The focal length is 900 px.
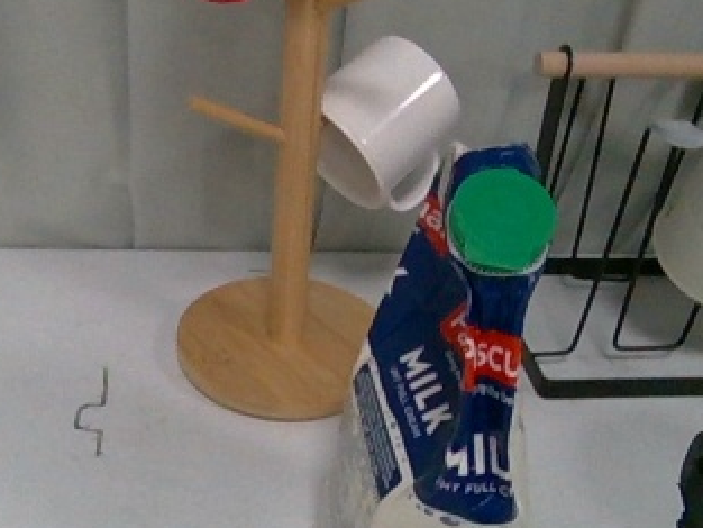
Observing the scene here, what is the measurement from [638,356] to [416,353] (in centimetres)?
26.1

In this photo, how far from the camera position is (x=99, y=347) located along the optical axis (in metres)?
0.52

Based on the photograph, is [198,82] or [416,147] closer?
[416,147]

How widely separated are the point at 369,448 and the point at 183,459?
0.501 feet

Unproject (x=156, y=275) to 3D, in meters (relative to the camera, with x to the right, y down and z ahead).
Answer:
(-0.131, 0.008, 0.589)

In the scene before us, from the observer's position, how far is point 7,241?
1.939 feet

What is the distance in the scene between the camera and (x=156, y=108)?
1.740 feet

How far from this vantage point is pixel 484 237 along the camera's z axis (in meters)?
0.27

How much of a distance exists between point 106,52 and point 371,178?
175 mm

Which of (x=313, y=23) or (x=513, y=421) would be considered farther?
(x=313, y=23)

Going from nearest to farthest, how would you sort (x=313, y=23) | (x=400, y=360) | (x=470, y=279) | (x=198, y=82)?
(x=470, y=279) → (x=400, y=360) → (x=313, y=23) → (x=198, y=82)

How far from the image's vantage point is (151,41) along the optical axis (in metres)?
0.50

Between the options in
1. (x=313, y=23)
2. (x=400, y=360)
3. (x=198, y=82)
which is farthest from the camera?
(x=198, y=82)

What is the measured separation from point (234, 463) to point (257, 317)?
0.11 meters

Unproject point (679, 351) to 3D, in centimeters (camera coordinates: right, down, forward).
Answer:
(19.2, 5.2, 56.6)

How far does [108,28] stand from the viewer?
19.83 inches

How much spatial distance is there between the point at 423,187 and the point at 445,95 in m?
0.06

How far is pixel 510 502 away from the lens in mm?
295

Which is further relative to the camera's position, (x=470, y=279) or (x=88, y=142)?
(x=88, y=142)

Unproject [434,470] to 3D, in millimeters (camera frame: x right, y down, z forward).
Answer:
(26, 66, 294)

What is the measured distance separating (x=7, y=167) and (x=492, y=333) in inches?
15.05

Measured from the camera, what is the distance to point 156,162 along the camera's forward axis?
21.98 inches

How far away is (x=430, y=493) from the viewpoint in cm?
29.4
